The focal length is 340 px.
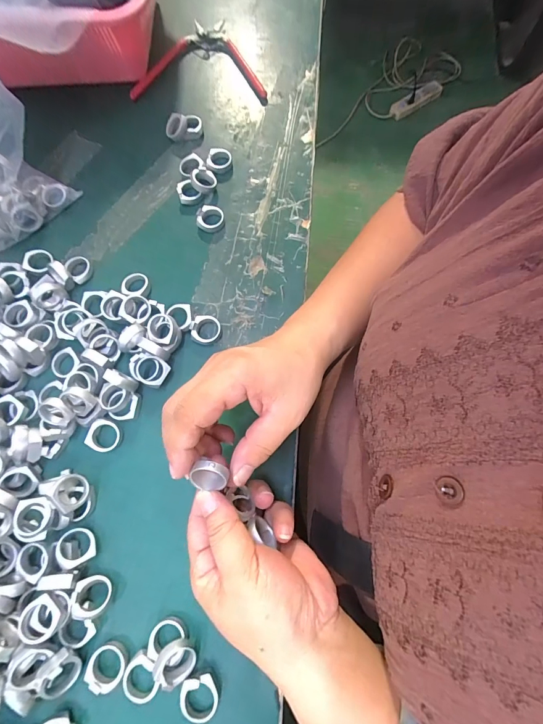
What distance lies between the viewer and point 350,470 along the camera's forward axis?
10.35 inches

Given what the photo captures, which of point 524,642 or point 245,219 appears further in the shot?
point 245,219

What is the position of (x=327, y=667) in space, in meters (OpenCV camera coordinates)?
(0.029, 0.158, 0.178)

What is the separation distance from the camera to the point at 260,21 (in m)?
0.421

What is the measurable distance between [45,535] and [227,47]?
52.8 cm

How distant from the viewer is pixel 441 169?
0.270m

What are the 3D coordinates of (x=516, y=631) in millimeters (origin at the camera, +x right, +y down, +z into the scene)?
(88, 97, 124)

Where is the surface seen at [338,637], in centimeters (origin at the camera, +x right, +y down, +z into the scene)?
(3.7, 15.4, 19.1)

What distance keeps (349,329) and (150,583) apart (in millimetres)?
242

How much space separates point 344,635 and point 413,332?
0.575ft

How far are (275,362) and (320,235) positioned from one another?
1041mm

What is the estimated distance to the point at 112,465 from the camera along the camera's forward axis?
0.920 ft

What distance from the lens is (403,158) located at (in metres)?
1.309

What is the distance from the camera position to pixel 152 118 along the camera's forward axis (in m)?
0.390

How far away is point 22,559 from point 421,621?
0.272m

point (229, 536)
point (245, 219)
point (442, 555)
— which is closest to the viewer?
point (442, 555)

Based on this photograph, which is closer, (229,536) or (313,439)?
(229,536)

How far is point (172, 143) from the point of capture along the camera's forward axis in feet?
1.221

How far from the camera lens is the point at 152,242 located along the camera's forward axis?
346 mm

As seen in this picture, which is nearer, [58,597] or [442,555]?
[442,555]

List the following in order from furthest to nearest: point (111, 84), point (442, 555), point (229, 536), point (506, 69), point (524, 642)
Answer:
point (506, 69), point (111, 84), point (229, 536), point (442, 555), point (524, 642)

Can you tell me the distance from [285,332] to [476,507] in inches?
5.78

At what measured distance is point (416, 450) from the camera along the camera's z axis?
0.584 ft
